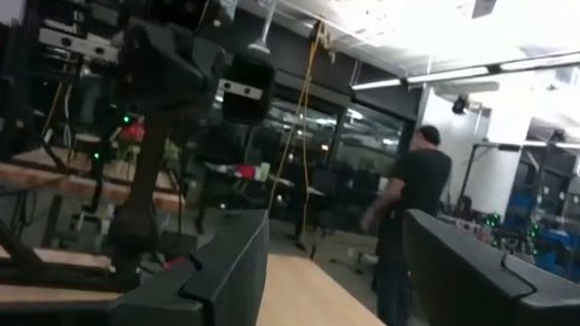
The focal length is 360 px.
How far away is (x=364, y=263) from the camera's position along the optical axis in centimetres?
440.4

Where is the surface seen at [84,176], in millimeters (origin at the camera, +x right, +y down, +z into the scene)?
(-895, 61, 1625)

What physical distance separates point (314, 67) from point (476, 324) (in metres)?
5.150

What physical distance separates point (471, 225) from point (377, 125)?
7.146ft

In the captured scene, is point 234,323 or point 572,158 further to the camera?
point 572,158

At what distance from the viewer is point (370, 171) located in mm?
5240

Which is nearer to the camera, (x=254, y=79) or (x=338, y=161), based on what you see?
(x=254, y=79)

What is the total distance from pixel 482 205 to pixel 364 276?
1654mm

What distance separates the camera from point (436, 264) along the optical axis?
0.272 ft

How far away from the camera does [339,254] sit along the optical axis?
4.727m

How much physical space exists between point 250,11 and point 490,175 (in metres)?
3.671

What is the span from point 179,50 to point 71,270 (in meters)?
0.624

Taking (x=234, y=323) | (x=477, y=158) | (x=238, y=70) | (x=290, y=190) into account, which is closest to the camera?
(x=234, y=323)

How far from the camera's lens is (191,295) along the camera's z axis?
0.060m

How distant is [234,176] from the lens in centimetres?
441.2

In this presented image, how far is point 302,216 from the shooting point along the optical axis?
500.4 centimetres

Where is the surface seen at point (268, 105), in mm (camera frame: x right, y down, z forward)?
(-20, -56, 360)

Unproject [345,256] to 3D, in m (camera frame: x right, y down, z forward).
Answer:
(0.731, 1.222, 4.670)

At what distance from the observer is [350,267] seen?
4.389 metres

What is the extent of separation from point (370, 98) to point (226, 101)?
16.501 ft

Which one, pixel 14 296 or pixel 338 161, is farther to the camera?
pixel 338 161

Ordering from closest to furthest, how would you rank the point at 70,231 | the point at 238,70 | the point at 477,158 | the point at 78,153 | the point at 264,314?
the point at 238,70 < the point at 264,314 < the point at 78,153 < the point at 70,231 < the point at 477,158

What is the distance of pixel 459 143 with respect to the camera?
458.3 cm
